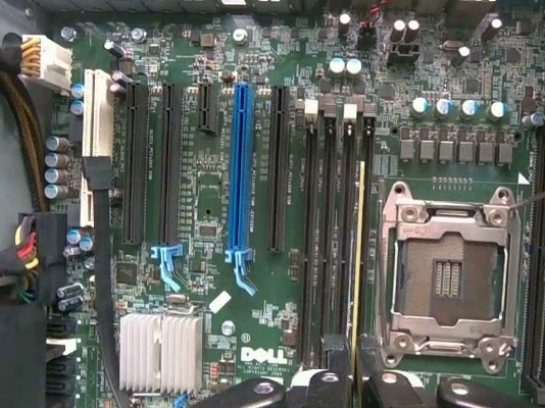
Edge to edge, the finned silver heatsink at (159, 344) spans 4.6 centimeters.
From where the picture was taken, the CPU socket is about 21.9 centimeters away.
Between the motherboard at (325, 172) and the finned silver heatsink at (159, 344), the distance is 13.4 centimeters.
